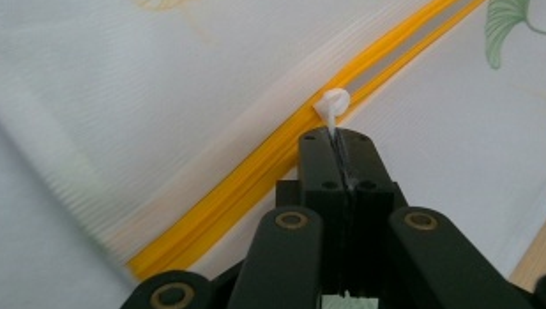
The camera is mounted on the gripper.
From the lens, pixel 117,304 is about 4 in away.
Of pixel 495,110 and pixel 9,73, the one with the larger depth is pixel 495,110.
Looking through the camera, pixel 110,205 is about 4 in away.
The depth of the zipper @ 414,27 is 7 in.
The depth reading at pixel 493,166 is 7 in.
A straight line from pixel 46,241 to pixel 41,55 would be 2 in long.
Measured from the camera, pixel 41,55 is 5 in away.
